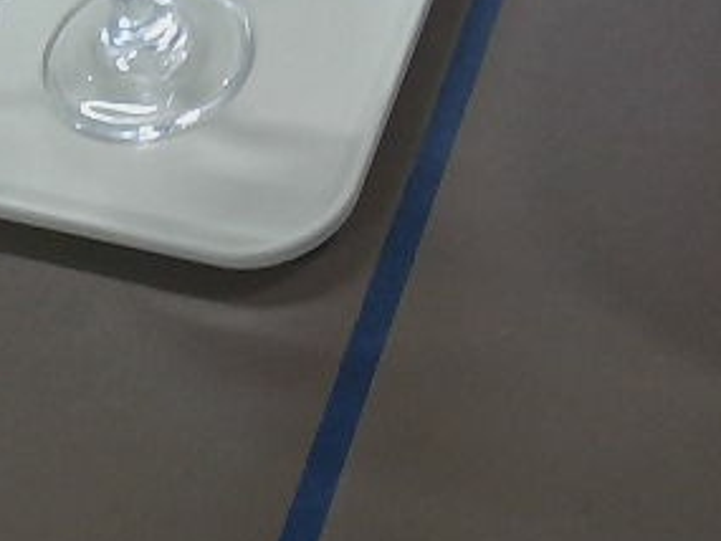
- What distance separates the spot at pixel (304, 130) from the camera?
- 394 mm or so.
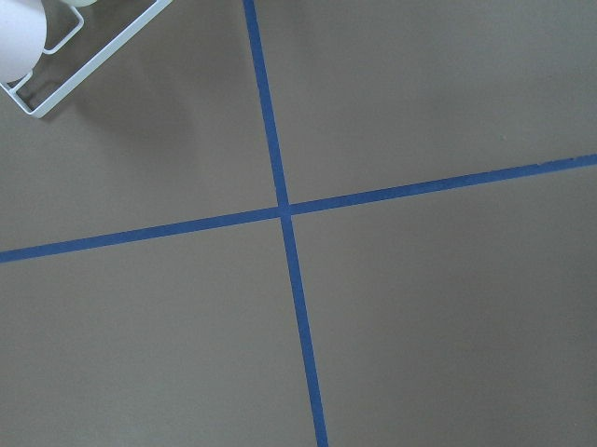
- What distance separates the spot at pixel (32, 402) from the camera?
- 387 mm or so.
